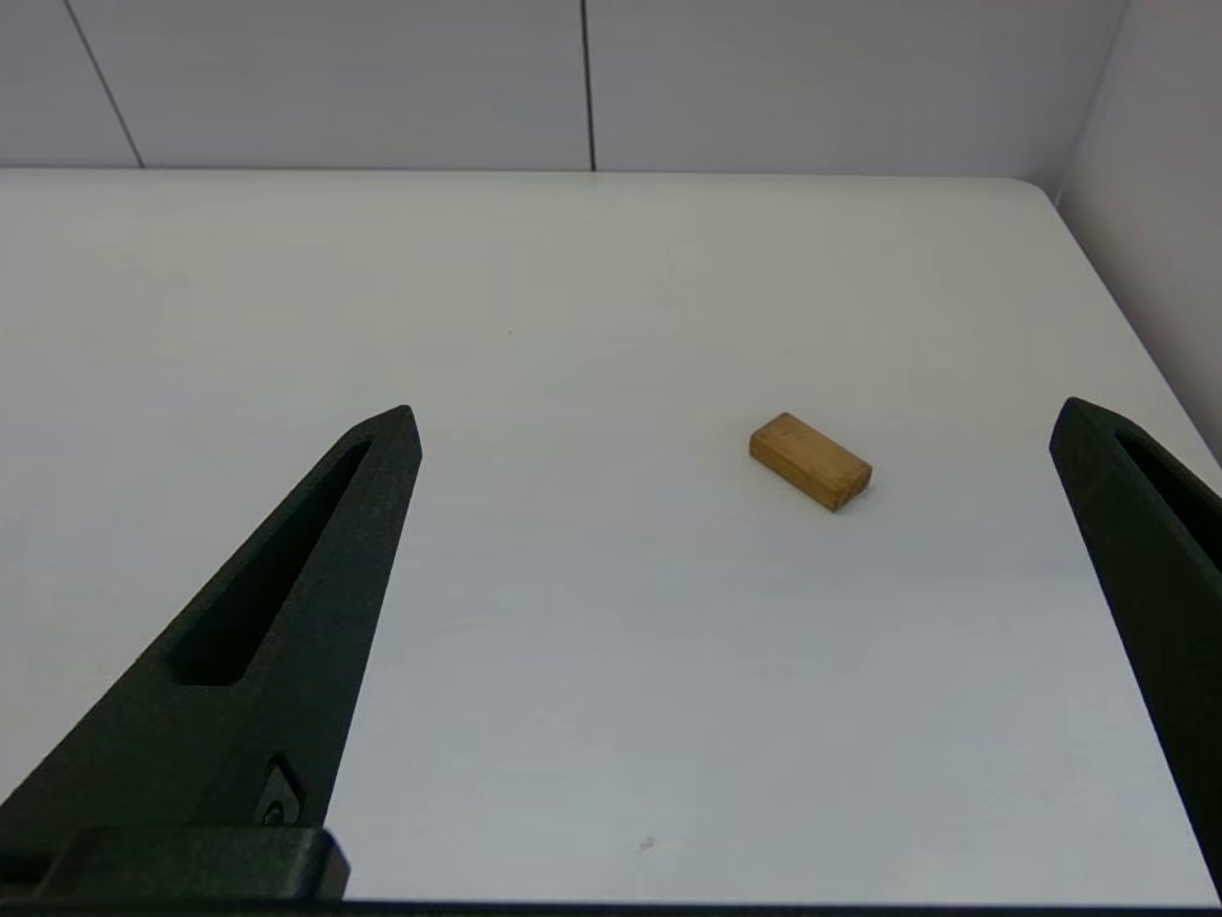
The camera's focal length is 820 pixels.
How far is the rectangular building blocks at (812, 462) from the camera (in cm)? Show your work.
Actual span: about 5.9 cm
Endpoints: (761, 427), (859, 494)
Span in pixels = sqrt((859 - 761)^2 + (494 - 427)^2) = 119 px
Depth = focal length * actual span / span in pixels = 820 * 5.9 / 119 = 40.7 cm
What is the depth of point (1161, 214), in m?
0.530
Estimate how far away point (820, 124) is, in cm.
65.1
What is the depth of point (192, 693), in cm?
7.3
